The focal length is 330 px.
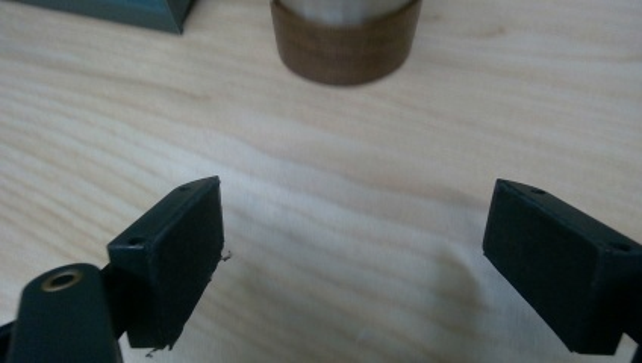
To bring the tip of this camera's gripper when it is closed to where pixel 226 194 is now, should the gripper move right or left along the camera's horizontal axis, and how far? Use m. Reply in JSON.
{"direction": "left", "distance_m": 0.045}

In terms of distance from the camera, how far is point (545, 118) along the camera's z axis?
0.14 meters

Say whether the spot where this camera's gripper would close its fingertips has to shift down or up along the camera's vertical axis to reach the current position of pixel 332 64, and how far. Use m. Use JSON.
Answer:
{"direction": "up", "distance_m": 0.057}

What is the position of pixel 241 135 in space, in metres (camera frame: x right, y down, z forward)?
(-0.034, -0.020, 0.140)

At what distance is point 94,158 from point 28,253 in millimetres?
42

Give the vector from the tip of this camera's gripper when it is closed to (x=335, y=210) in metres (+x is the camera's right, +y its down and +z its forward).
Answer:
(-0.003, 0.004, 0.009)

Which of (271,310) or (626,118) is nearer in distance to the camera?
(271,310)

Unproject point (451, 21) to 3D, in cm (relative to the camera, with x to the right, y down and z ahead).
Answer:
(7.0, -8.5, 17.5)

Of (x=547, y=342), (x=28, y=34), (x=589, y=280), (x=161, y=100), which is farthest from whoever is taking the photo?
(x=28, y=34)

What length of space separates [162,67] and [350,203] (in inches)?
4.66

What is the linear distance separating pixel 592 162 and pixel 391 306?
0.10 m

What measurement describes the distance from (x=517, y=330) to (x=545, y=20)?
0.530 ft

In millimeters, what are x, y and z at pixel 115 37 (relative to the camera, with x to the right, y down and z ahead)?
(-111, -78, 177)

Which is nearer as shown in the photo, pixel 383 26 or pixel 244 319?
pixel 244 319

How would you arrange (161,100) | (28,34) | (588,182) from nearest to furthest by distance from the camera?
(588,182)
(161,100)
(28,34)

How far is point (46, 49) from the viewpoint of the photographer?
0.17m

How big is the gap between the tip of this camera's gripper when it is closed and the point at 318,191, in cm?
1.7

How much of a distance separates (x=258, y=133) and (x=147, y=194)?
5.0cm

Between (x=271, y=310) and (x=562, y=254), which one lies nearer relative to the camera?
(x=562, y=254)

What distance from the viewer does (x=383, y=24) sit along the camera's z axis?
127mm

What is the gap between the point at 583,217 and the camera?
0.07m

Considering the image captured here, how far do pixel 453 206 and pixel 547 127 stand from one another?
0.06 metres

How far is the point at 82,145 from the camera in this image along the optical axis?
5.51 inches

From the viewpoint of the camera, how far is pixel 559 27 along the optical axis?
0.558ft

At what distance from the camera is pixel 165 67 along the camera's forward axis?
0.537 ft

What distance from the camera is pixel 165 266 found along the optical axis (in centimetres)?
6.3

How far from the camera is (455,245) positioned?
11.4 cm
